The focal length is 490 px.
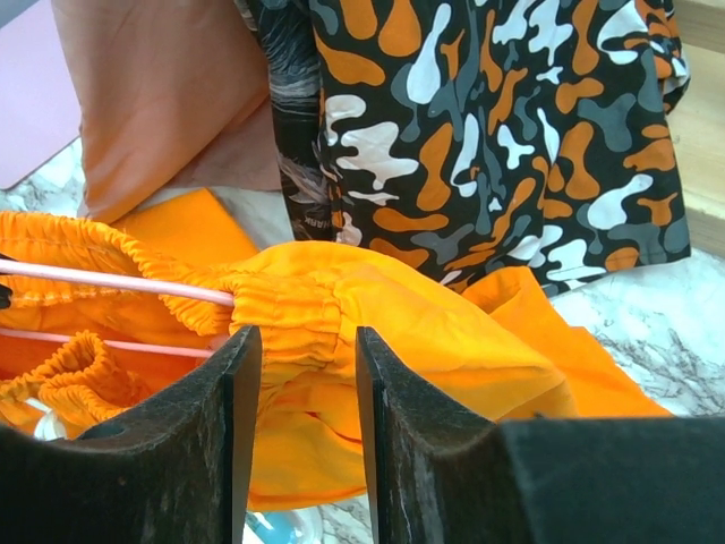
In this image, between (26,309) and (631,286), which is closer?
(26,309)

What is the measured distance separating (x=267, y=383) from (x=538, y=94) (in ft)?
1.07

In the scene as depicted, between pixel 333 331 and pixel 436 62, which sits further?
pixel 436 62

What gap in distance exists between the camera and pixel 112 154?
0.39 meters

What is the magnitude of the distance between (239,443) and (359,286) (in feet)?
0.28

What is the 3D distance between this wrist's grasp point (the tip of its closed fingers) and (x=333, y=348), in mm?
29

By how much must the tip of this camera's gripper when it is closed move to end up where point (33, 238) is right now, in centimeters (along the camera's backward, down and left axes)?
(-4.1, -3.4, 11.8)

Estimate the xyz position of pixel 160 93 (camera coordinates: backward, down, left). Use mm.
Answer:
(-368, -138, 156)

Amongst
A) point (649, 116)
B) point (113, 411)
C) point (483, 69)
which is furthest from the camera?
point (649, 116)

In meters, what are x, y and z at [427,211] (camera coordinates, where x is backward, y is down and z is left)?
(-0.323, -0.039, -0.042)

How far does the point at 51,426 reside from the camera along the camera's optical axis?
0.726ft

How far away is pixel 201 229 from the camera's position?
459 mm

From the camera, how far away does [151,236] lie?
18.28 inches

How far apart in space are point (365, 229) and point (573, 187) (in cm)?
21.3

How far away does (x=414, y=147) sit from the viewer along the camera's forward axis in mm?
281

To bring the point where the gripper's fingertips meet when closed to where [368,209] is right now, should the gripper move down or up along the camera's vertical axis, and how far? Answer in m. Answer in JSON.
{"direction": "up", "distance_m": 0.061}

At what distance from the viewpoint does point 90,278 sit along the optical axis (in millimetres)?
158

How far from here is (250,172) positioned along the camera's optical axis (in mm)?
497

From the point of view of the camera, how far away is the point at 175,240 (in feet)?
1.51

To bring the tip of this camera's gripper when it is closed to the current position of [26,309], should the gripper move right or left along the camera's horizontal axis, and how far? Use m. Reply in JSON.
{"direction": "left", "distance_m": 0.135}

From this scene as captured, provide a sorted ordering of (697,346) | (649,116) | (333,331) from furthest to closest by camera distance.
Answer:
1. (697,346)
2. (649,116)
3. (333,331)

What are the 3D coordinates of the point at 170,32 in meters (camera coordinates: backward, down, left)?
(-0.331, -0.166, 0.133)

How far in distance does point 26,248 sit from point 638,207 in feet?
1.43

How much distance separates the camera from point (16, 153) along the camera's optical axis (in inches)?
20.82

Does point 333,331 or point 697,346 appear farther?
point 697,346

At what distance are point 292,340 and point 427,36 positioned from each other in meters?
0.17

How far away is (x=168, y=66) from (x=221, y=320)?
26.2 centimetres
